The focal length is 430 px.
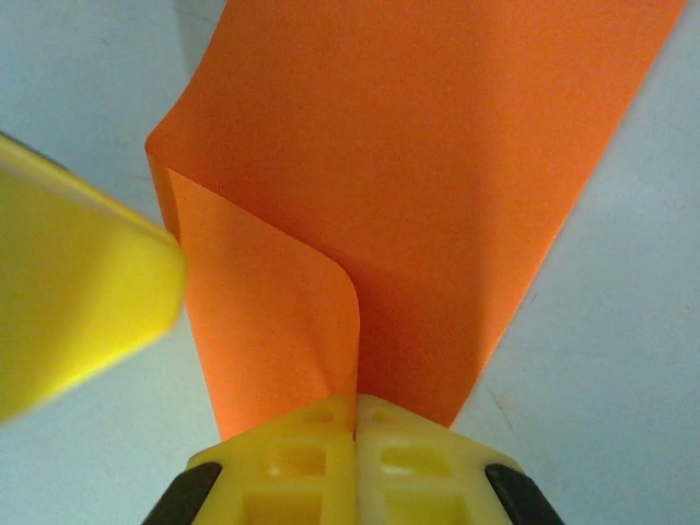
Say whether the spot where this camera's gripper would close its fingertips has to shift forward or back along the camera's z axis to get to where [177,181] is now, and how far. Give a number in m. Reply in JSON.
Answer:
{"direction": "forward", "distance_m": 0.024}

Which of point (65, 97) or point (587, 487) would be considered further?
point (65, 97)

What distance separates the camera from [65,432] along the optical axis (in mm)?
138

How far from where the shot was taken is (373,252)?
96 mm

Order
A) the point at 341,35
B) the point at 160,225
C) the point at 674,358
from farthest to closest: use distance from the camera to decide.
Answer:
the point at 160,225, the point at 341,35, the point at 674,358

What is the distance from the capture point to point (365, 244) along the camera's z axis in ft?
0.32

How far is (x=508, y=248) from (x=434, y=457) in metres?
0.04

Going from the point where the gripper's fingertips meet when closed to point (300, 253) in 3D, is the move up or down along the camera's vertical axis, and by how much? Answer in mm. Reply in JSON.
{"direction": "up", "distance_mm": 36}

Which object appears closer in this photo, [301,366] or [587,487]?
[587,487]

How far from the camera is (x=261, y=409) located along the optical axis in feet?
0.35

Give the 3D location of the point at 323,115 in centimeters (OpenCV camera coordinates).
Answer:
(-0.6, -3.5, 10.1)

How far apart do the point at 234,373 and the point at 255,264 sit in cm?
2.9

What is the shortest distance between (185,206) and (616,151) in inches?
3.99

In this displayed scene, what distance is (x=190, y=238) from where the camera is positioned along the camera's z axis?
0.380 feet

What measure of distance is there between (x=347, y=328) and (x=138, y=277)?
45mm

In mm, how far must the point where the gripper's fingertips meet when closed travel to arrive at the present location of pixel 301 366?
17

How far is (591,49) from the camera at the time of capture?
0.258 ft

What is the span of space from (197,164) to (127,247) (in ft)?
0.18

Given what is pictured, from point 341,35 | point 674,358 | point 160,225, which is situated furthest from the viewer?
point 160,225

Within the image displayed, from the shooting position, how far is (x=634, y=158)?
0.08 m

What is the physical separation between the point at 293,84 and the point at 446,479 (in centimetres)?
9.0

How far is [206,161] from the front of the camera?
0.12 m

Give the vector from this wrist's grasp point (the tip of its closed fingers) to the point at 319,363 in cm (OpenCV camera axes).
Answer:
(-0.8, -1.0, 0.6)

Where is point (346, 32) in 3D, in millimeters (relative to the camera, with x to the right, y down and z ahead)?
(0, -53, 99)

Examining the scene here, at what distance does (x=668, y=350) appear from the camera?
0.245 ft

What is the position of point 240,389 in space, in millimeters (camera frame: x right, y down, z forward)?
(-27, 32, 109)

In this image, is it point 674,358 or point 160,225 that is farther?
point 160,225
